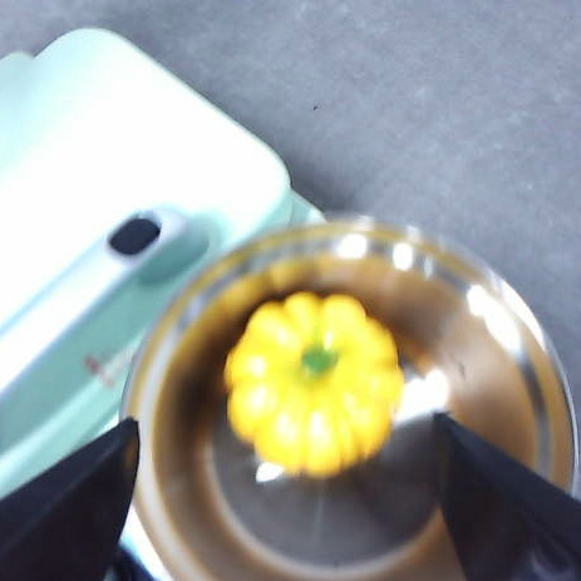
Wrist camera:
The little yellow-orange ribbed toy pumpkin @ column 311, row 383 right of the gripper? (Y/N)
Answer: Y.
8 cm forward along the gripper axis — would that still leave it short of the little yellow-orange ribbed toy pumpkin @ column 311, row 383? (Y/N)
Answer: Y.
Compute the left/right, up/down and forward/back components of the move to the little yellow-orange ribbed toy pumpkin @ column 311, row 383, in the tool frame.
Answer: Right by 1.1 cm; down by 4.4 cm; forward by 10.0 cm.
